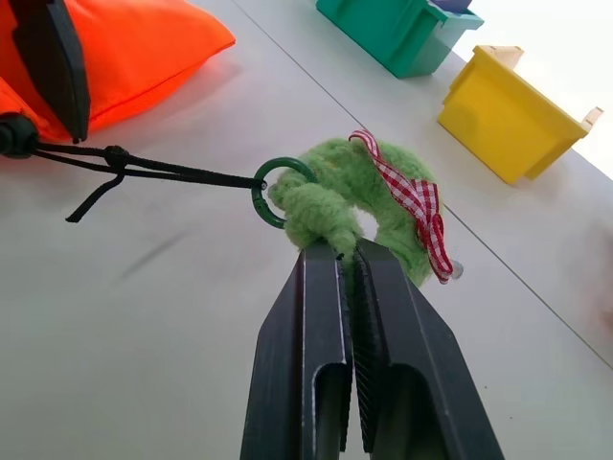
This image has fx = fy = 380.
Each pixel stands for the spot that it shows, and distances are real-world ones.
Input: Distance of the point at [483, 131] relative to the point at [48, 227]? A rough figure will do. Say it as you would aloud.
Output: Three hundred sixty-nine millimetres.
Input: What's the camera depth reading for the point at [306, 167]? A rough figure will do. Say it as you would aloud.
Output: One hundred sixteen millimetres.
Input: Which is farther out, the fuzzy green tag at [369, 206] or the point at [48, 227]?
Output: The point at [48, 227].
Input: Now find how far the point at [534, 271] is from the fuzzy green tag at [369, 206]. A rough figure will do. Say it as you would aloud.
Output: Two hundred twenty-two millimetres.
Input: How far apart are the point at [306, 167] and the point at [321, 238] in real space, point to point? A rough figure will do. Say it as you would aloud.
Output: Twenty-six millimetres.
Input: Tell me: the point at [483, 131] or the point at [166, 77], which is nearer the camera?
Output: The point at [166, 77].
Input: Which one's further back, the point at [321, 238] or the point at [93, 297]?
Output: The point at [93, 297].
